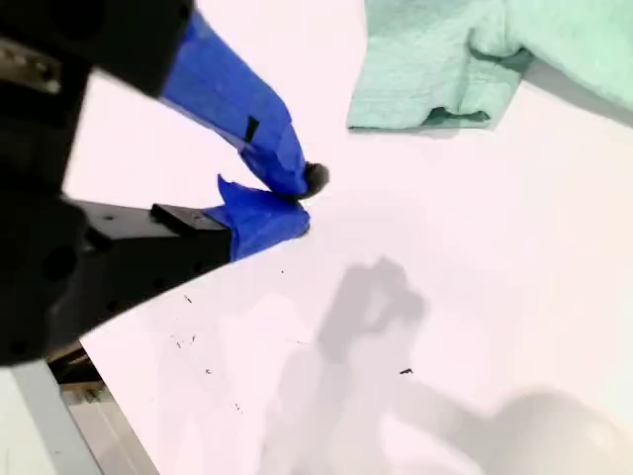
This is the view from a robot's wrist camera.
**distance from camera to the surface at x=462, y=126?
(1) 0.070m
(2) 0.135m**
(2) 0.135m

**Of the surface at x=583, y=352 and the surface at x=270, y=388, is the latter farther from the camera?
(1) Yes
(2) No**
(1) Yes

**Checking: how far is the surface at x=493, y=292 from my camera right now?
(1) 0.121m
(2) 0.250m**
(1) 0.121m

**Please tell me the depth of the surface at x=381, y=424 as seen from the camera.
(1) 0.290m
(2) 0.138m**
(2) 0.138m

